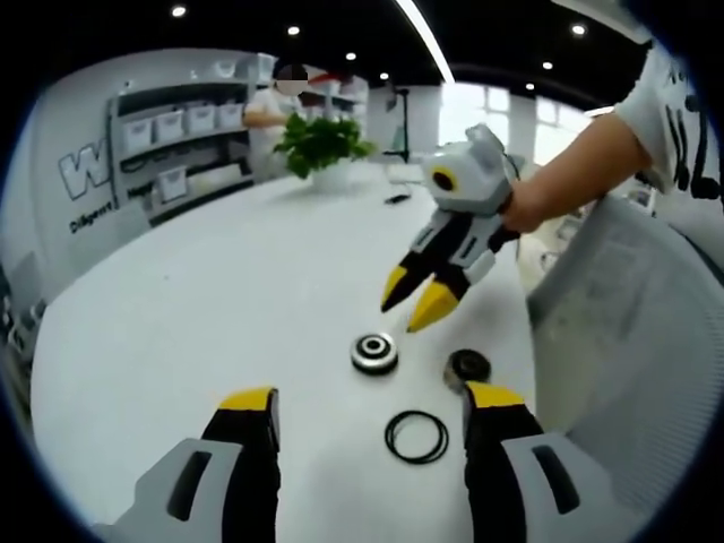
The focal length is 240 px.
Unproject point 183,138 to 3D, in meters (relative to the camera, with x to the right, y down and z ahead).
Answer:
(-1.577, -1.194, 1.331)

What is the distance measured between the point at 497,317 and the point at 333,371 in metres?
0.202

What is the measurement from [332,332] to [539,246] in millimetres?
2934

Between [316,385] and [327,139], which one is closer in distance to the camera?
[316,385]

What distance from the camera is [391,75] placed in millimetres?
3636

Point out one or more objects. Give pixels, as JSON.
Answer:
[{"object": "loose black rubber ring", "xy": [417, 437]}]

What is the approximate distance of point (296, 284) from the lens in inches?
12.92

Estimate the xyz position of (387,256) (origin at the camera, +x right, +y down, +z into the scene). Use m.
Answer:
(0.032, -0.036, 0.397)

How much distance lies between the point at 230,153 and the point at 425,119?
3.547m

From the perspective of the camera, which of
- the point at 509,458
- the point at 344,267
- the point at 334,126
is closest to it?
the point at 509,458

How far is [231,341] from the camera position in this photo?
23.2cm

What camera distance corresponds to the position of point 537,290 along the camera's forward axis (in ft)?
0.931

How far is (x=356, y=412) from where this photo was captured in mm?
171

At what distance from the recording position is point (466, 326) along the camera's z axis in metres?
0.253

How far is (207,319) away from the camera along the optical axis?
0.260m

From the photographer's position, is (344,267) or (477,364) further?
(344,267)

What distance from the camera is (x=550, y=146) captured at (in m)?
3.060

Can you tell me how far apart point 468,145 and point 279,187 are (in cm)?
105.8
